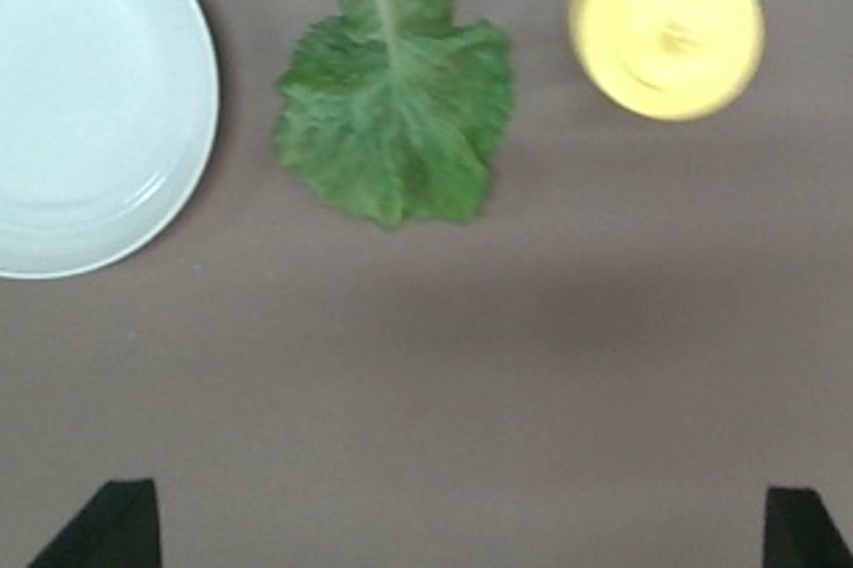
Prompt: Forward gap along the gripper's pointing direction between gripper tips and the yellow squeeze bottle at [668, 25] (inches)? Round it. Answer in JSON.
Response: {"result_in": 9}

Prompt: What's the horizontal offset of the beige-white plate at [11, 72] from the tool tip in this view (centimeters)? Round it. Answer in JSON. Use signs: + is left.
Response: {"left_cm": 25}

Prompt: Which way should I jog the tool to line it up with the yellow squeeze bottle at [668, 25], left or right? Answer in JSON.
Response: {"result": "right"}

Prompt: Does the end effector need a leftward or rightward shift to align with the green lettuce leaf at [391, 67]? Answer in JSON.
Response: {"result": "left"}

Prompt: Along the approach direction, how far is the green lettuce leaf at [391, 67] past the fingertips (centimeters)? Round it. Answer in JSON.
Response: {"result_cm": 35}

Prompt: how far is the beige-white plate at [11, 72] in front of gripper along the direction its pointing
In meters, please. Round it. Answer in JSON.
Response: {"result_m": 0.36}

